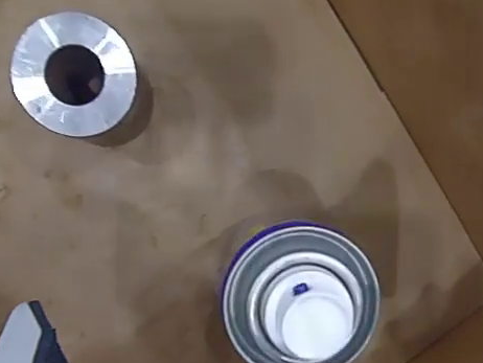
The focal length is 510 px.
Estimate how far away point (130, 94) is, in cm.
16.6
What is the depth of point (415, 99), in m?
0.209
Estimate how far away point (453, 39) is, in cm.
16.3
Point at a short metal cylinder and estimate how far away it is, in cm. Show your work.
Position in the image: (75, 77)
Edges: (10, 74), (137, 74)
Size in the image = 137 − 10 = 127 px
True size ≈ 4.0 cm
Distance = focal length × true size ÷ size in the image = 510 × 4.0 ÷ 127 = 16.1 cm
